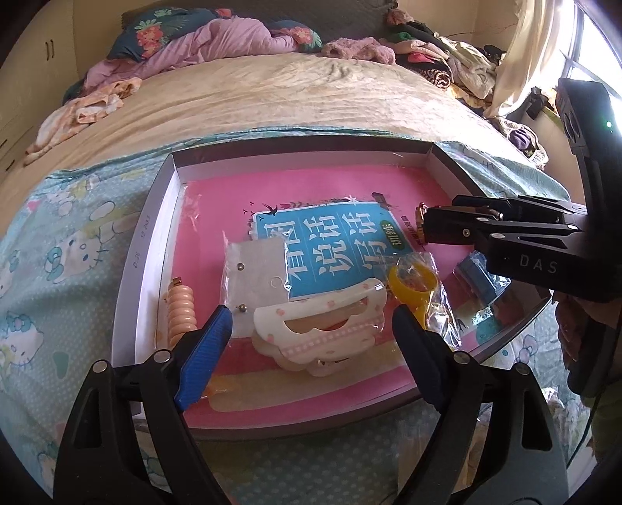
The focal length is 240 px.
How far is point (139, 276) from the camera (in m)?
0.124
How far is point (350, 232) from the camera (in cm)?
18.7
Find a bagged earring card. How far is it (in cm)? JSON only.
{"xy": [257, 280], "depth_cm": 14.4}
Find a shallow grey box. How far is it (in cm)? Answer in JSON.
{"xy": [156, 218], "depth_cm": 15.8}
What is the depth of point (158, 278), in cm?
14.6
